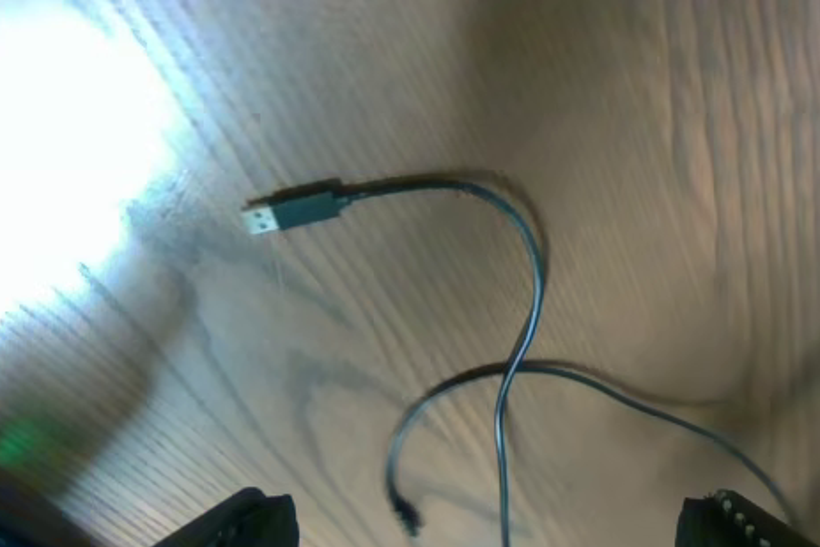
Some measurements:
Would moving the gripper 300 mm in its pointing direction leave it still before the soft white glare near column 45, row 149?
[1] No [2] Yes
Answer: [1] No
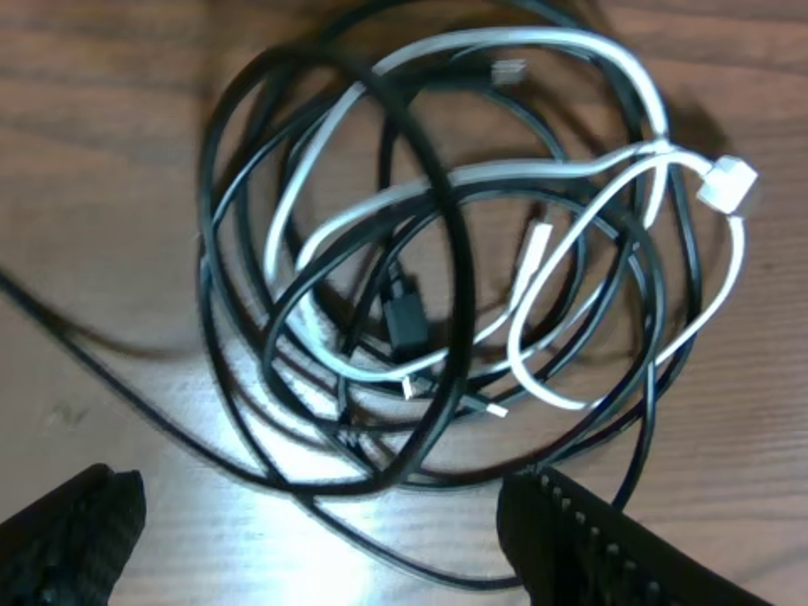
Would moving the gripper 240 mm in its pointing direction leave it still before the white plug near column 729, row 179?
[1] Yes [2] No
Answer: [2] No
